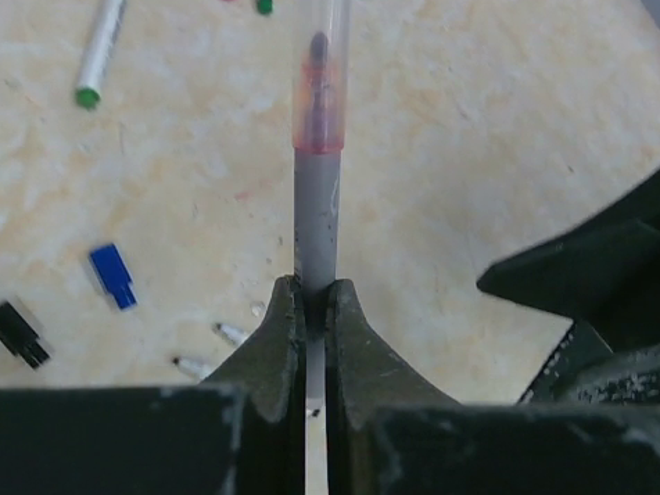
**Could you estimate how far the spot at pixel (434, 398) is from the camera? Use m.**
0.075

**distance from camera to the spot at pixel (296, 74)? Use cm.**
11.4

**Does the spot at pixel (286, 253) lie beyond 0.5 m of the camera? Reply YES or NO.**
NO

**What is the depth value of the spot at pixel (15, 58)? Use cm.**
27.7

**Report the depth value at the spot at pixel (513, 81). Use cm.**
46.4

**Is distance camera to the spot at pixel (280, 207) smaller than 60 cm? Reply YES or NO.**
YES

